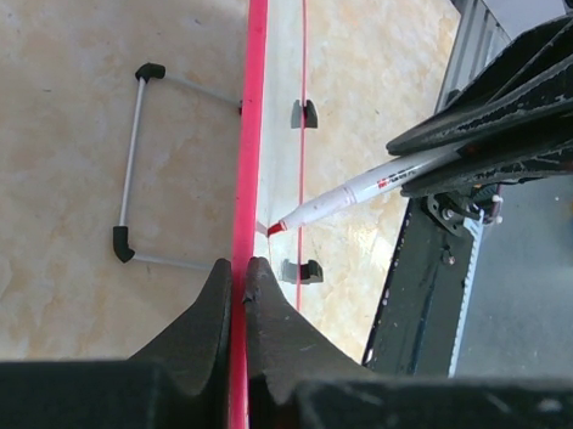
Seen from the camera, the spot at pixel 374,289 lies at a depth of 21 inches.
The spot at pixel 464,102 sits 8 inches from the camera.
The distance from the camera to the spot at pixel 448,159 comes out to 8 inches.
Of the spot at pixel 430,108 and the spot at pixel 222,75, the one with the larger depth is the spot at pixel 430,108.
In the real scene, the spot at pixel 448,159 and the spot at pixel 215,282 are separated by 4 inches, point to point.
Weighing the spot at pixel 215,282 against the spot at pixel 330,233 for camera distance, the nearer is the spot at pixel 215,282.
